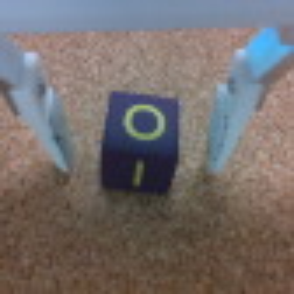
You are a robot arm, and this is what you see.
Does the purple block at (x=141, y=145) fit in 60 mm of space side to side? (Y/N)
Y

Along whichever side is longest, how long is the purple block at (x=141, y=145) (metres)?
0.05 m

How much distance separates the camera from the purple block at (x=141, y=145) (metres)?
0.16 m

